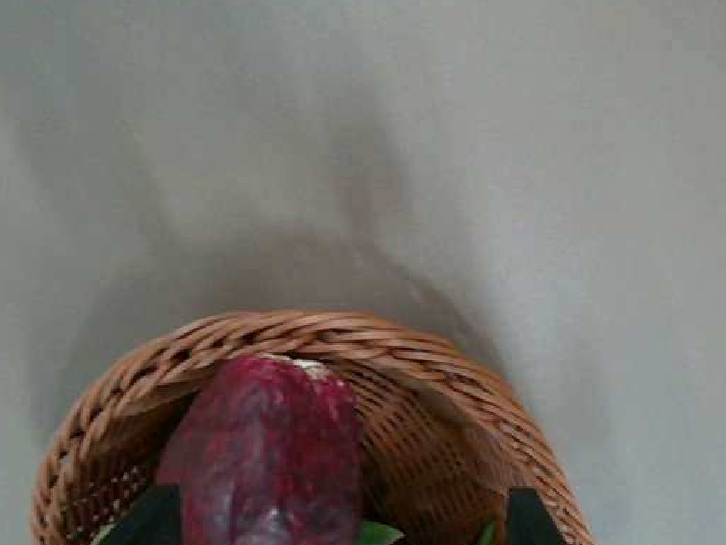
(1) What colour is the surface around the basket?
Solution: The surface is grey.
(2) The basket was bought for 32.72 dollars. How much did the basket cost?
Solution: The basket cost 32.72 dollars.
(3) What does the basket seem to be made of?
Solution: It seems to be made of woven wicker or a similar material.
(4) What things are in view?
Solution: A woven basket holding a rounded dark red item and some bits of green, on a plain grey surface, with dark gripper tips at the bottom edge.
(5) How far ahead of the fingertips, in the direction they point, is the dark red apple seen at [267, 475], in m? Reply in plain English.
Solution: The gripper's remaining advance to be level with the dark red apple seen at [267, 475] is 0.023m.
